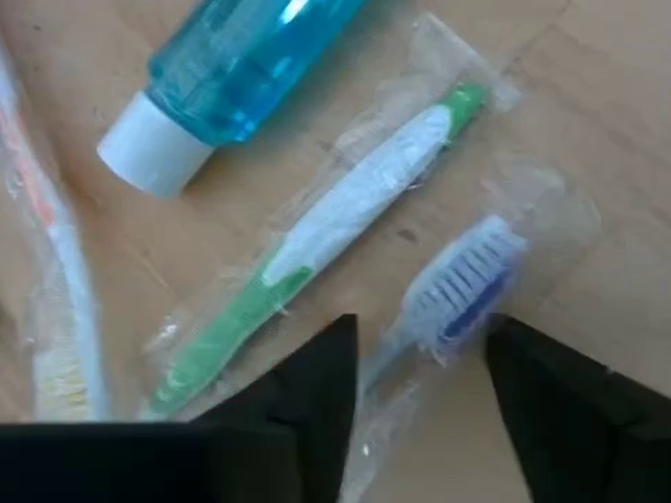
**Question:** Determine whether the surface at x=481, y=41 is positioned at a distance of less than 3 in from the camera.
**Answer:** no

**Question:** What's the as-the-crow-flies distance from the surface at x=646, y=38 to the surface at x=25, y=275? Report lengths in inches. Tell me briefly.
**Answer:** I get 6.2 in.

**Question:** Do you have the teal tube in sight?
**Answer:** yes

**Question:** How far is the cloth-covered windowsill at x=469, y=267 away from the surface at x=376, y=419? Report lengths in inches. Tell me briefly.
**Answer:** No cloth-covered windowsill in view, so I can't say.

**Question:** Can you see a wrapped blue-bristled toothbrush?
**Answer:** yes

